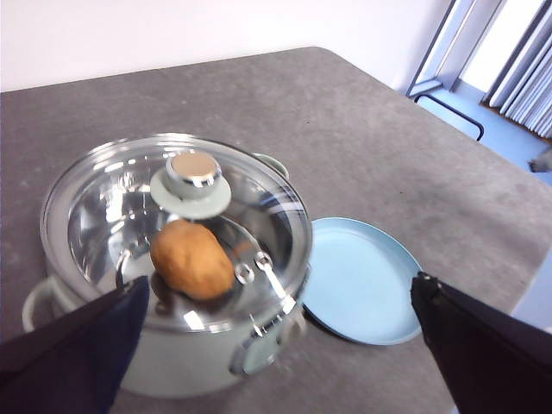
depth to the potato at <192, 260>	38.3 centimetres.
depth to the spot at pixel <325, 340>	46.6 centimetres.
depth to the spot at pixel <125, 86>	77.1 centimetres.
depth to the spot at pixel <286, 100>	88.9 centimetres.
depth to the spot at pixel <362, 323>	48.9 centimetres.
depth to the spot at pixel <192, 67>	90.1 centimetres.
